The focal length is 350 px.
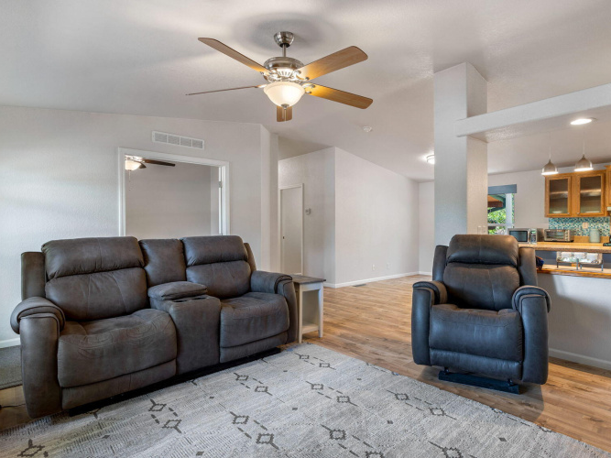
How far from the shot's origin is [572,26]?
244cm

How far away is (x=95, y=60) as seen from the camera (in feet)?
9.45

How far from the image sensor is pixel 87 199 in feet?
13.1

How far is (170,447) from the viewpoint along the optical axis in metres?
1.93

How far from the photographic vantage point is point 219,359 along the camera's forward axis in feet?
9.41

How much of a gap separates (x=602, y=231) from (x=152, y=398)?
6833 mm

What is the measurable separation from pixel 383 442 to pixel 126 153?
389 centimetres

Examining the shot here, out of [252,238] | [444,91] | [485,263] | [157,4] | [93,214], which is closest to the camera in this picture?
[157,4]

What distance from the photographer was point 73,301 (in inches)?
111

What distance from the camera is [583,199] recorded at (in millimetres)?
5496

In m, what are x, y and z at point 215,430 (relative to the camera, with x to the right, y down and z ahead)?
(-0.50, 1.15, 2.07)

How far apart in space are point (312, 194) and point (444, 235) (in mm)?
3780

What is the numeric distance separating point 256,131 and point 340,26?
2.76 metres

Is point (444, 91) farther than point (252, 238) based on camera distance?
No

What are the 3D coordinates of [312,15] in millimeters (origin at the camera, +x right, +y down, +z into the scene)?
(61, -1479, 2448)

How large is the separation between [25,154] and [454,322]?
4.22 meters

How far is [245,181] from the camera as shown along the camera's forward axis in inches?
200

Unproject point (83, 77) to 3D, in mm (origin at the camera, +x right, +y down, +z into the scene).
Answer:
(-1837, -1270, 3141)

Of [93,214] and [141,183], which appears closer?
[93,214]

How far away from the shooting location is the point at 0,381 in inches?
113

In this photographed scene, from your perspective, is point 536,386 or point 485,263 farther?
point 485,263

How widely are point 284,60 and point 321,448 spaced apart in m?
2.39

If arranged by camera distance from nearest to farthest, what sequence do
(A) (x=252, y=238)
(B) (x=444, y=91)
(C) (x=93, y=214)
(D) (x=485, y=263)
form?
(D) (x=485, y=263) → (B) (x=444, y=91) → (C) (x=93, y=214) → (A) (x=252, y=238)
